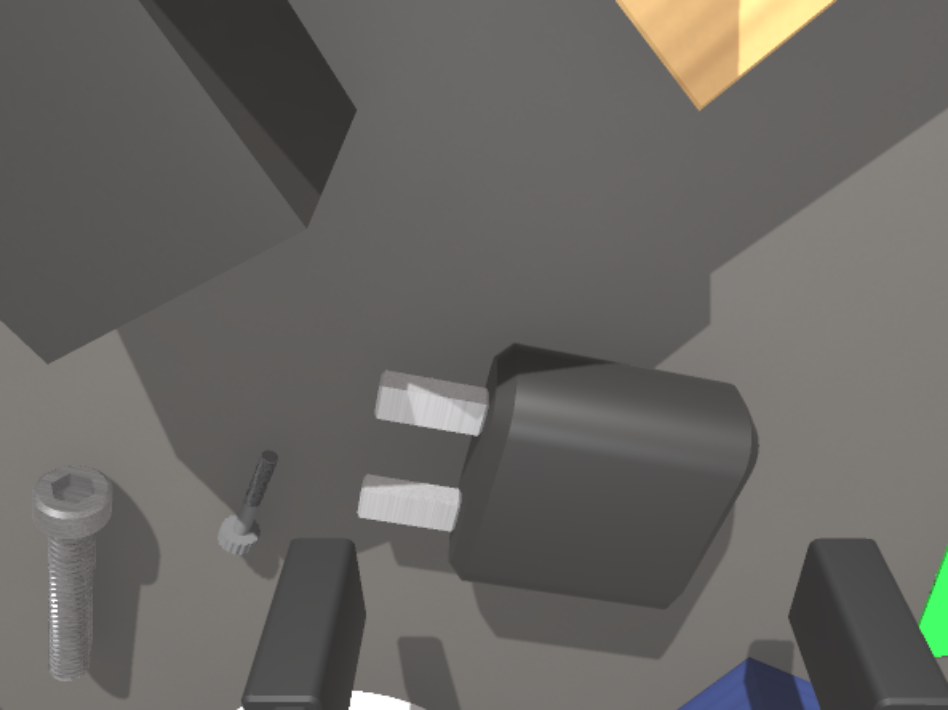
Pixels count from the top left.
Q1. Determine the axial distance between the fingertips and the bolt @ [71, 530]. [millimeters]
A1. 15 mm

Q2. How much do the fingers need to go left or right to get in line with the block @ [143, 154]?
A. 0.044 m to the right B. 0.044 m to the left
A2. B

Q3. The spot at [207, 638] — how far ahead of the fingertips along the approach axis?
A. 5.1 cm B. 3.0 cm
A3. B

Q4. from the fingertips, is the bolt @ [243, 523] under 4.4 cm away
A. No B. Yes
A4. A

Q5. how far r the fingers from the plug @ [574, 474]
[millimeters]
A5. 16 mm

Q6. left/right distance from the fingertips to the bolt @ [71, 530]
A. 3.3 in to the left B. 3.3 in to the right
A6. A

